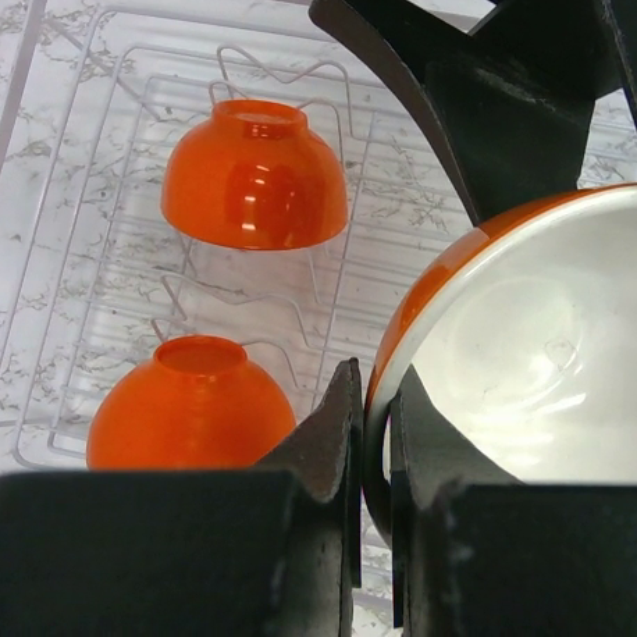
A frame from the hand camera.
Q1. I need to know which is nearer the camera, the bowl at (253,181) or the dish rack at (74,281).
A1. Looks like the bowl.

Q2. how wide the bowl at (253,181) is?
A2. I'd say 97 mm.

